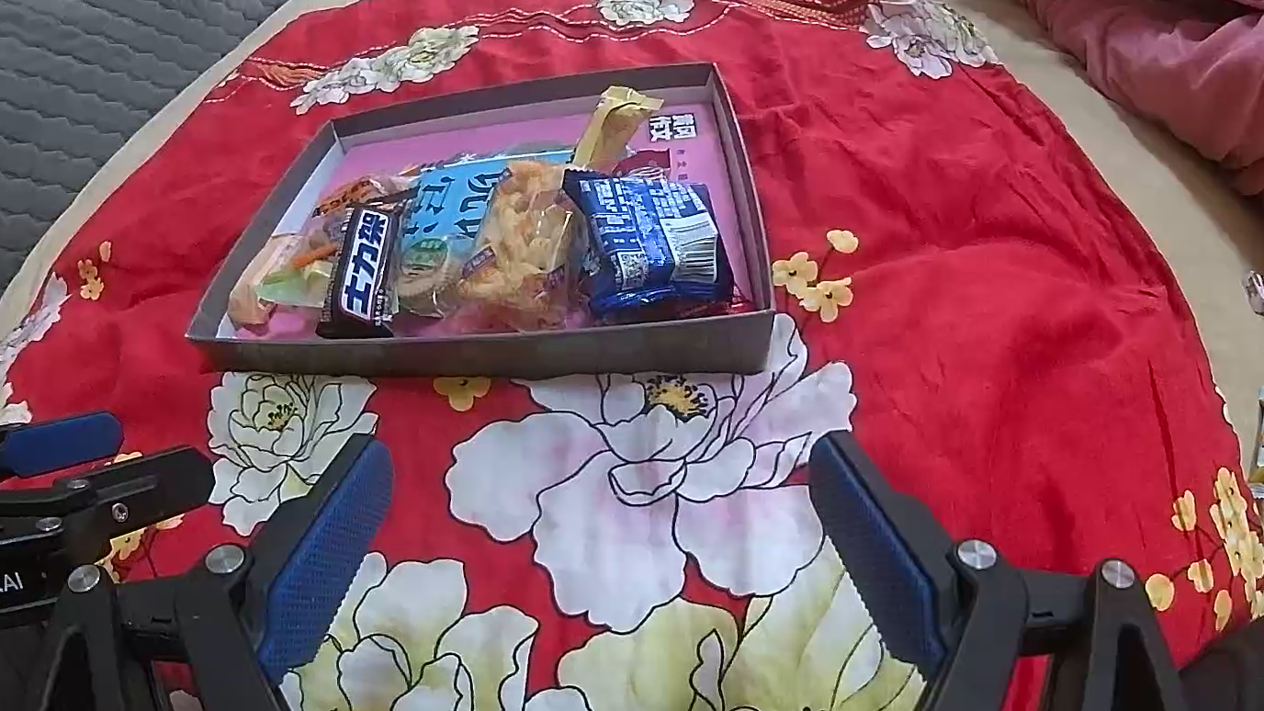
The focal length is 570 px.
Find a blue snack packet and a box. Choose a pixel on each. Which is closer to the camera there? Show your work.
Blue snack packet: at (654, 246), depth ≈ 22.2 cm
Box: at (470, 121), depth ≈ 40.1 cm
Compare the depths: 22.2 < 40.1
Closer to the camera: blue snack packet
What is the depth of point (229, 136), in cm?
48.0
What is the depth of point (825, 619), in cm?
14.5
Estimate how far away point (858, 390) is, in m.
0.20
